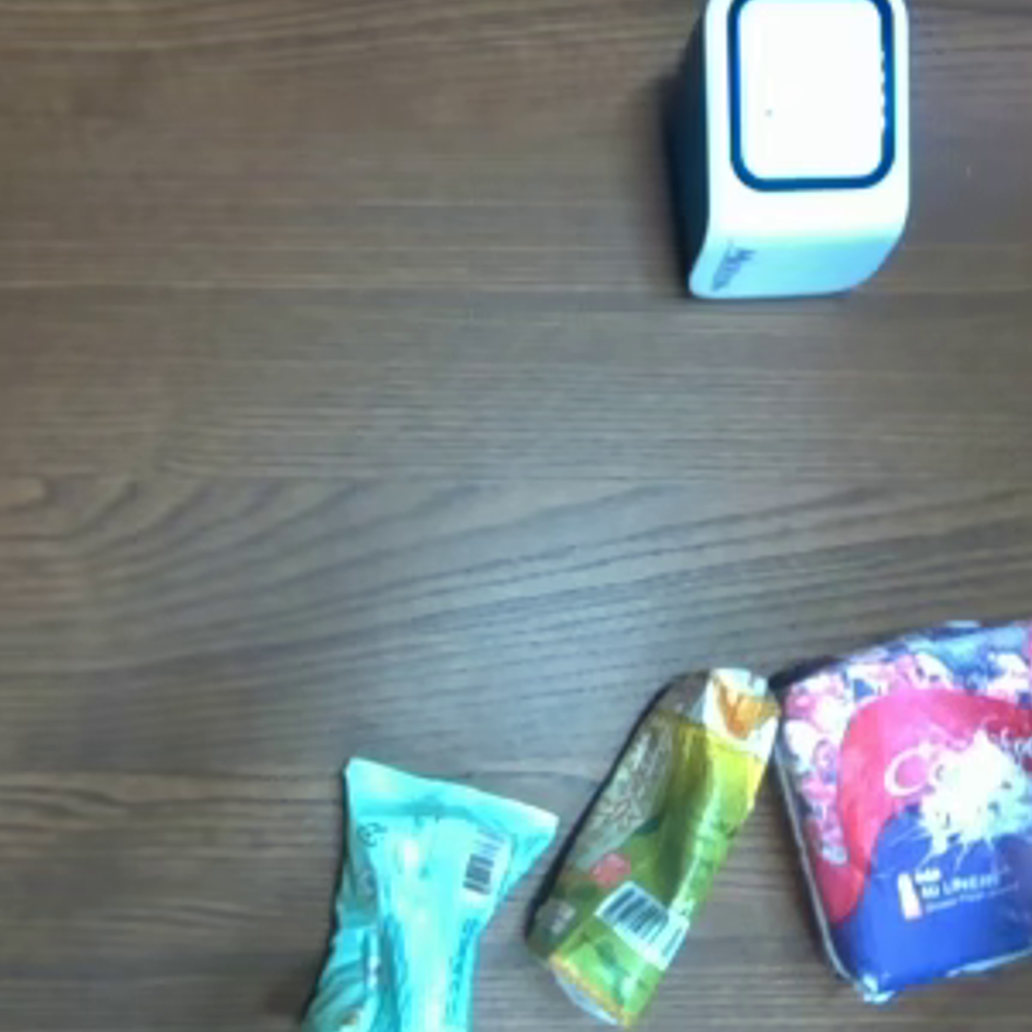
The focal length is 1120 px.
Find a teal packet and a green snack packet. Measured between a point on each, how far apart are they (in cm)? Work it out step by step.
Teal packet: at (447, 845), depth ≈ 43.1 cm
Green snack packet: at (677, 800), depth ≈ 42.2 cm
Gap in the image plane ≈ 8.9 cm
Depth gap = 43.1 − 42.2 = 0.9 cm
Straight-line distance = √(gap in the image plane² + depth gap²) = √(8.9² + 0.9²) = 8.9 cm
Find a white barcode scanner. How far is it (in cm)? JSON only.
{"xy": [790, 94], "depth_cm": 46.6}
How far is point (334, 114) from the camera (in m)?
0.528
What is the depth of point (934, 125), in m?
0.556
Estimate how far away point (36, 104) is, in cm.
51.6
